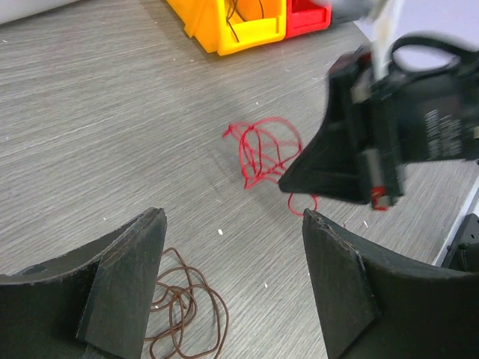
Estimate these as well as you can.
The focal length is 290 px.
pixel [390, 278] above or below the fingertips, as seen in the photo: below
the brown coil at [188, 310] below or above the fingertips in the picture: below
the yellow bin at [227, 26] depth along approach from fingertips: 24.9 cm
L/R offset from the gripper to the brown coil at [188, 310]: left: 3.5 cm
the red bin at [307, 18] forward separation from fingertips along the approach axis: 36.4 cm
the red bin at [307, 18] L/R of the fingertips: right
